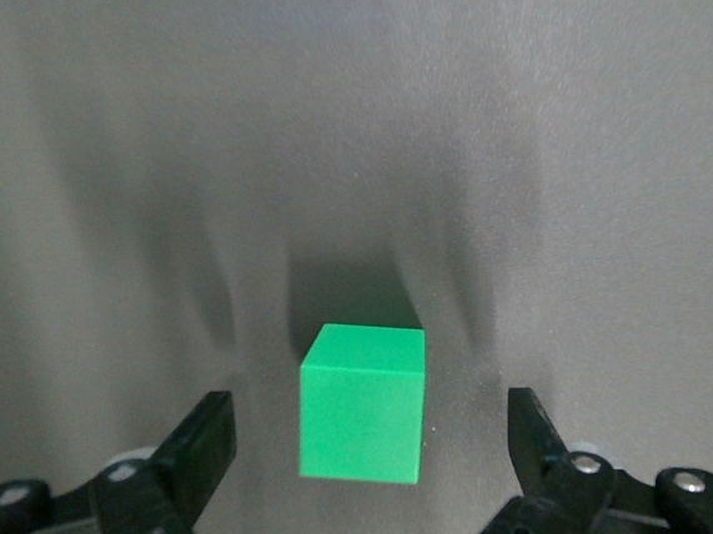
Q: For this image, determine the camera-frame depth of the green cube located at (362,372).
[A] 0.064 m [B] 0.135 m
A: [B]
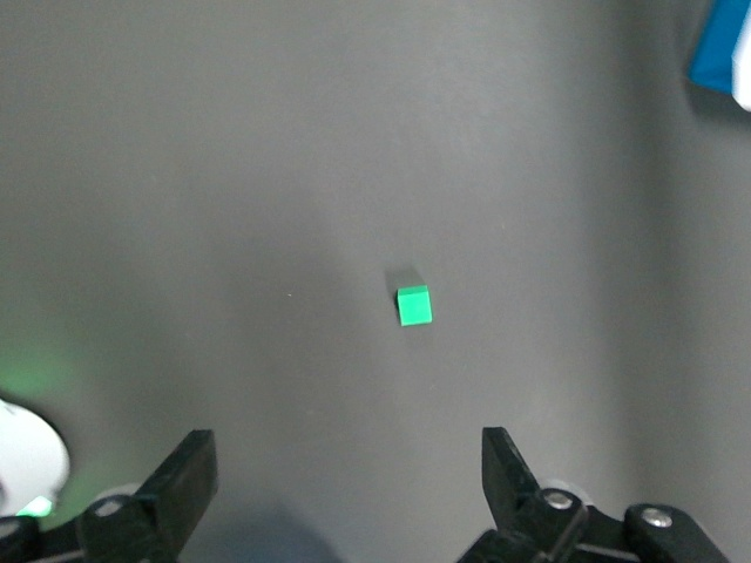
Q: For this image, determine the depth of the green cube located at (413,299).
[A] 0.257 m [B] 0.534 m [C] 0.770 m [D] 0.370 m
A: [B]
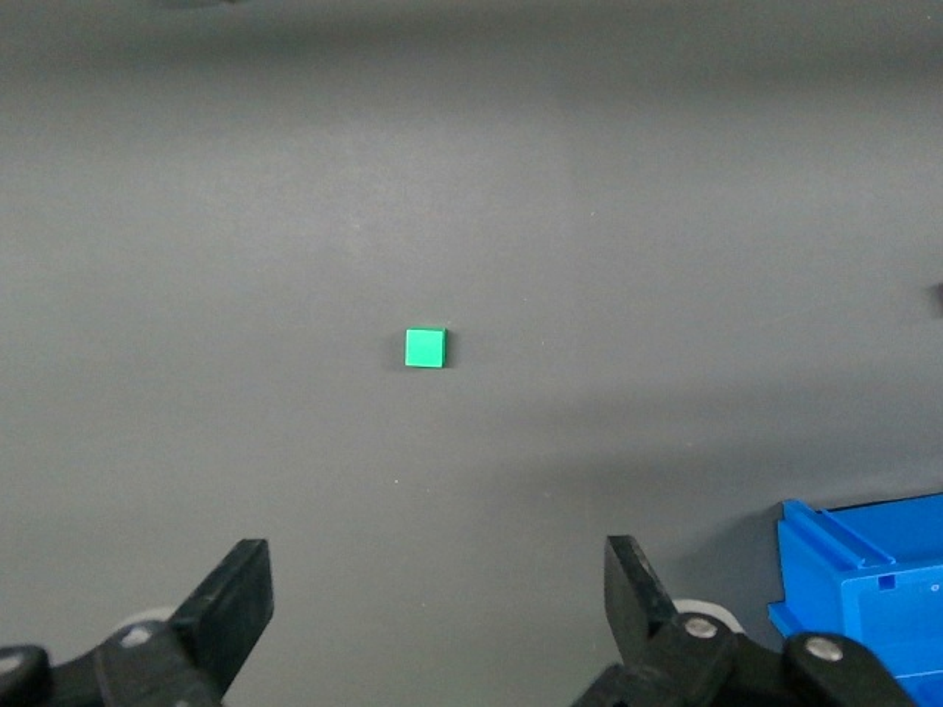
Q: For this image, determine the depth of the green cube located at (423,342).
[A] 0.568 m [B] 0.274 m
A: [A]
